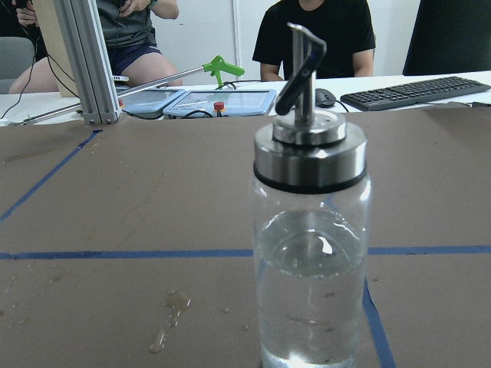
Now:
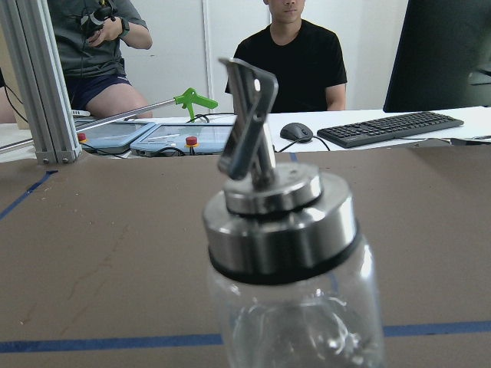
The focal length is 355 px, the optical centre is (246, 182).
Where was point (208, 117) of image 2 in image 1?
[235, 84]
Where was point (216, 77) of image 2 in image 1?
[244, 45]
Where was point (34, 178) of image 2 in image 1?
[83, 136]
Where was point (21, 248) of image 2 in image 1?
[80, 189]
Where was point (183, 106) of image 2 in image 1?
[211, 74]
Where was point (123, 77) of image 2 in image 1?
[154, 46]
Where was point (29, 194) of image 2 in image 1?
[80, 149]
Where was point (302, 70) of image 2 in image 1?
[329, 36]
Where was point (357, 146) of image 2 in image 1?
[378, 110]
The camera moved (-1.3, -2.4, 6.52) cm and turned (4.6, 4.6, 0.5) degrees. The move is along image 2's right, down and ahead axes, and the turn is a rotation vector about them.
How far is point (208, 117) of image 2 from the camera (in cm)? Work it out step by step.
Same point in image 1: (235, 84)
Lens distortion: small
Without the rotation = (235, 84) rotated by (-4.6, -4.6, -0.5) degrees = (206, 114)
Disparity in y = 114 - 117 = -3 px, too small to triangulate
Depth by eye ≈ 122.2 cm
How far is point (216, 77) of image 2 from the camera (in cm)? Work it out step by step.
Same point in image 1: (244, 45)
Lens distortion: small
Without the rotation = (244, 45) rotated by (-4.6, -4.6, -0.5) degrees = (215, 77)
Disparity in x = 215 - 216 = -1 px, too small to triangulate
Depth by eye ≈ 243.7 cm
